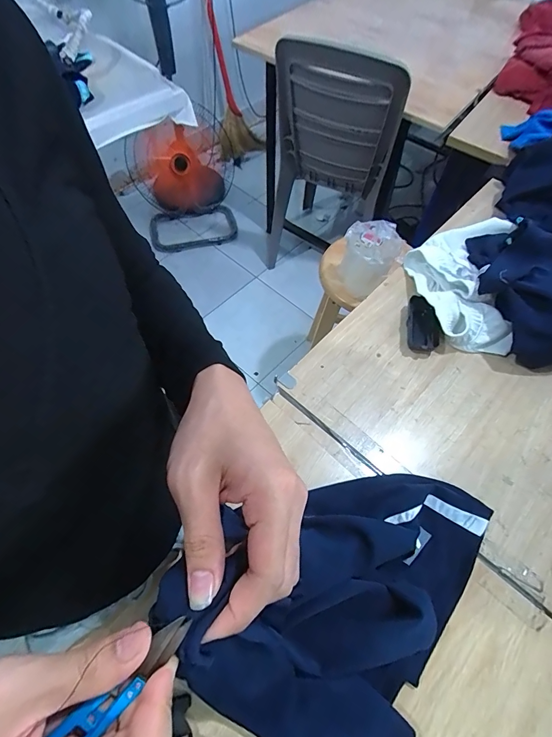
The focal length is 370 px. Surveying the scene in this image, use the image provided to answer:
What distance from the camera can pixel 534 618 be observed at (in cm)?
44.0

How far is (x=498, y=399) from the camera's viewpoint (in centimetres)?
58.7

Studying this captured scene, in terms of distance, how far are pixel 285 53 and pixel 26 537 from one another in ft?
4.58

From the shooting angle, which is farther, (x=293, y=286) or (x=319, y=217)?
(x=319, y=217)

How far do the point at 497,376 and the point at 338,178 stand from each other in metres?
1.14

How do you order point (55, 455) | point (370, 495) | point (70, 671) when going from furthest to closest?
point (370, 495) → point (55, 455) → point (70, 671)

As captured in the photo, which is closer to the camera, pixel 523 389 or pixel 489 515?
pixel 489 515

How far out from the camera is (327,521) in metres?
0.45

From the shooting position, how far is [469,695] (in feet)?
1.33

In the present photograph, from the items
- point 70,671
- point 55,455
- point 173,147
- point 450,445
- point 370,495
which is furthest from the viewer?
point 173,147

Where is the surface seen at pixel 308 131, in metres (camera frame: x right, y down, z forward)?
(0.119, -0.838, 1.324)

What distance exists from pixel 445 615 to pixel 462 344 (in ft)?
1.32

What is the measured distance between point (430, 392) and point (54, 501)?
1.734ft

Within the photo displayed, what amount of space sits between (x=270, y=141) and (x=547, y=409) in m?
1.44

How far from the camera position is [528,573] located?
1.521ft

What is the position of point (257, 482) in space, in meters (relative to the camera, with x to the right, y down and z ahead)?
(-0.010, 0.063, 0.202)

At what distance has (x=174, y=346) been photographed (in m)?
0.30

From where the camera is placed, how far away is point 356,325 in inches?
25.92

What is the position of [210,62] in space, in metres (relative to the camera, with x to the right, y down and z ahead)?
(-0.371, -1.746, 2.157)

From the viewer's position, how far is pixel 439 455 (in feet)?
1.77

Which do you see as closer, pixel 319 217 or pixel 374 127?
pixel 374 127

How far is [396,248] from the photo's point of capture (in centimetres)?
84.7

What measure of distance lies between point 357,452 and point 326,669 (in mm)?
258
